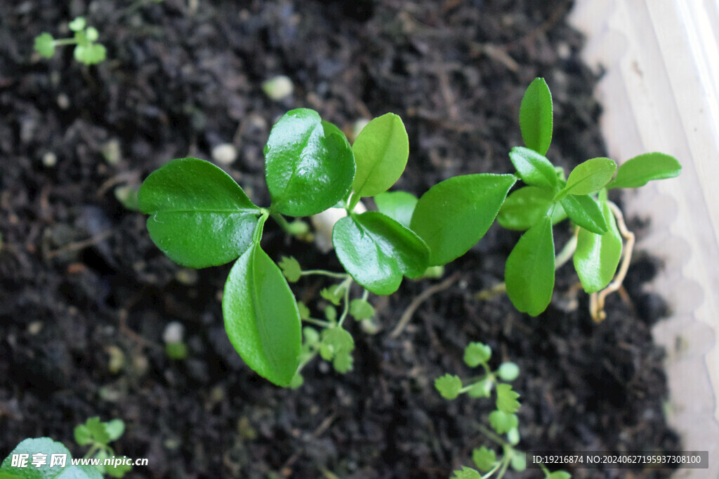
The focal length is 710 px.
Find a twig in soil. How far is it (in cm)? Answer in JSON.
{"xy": [622, 273], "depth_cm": 18.4}
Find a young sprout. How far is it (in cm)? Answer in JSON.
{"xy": [78, 39], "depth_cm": 21.2}
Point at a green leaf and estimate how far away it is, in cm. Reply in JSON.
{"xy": [262, 316], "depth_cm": 14.3}
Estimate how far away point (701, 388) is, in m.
0.20
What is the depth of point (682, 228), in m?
0.21
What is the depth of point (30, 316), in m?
0.21
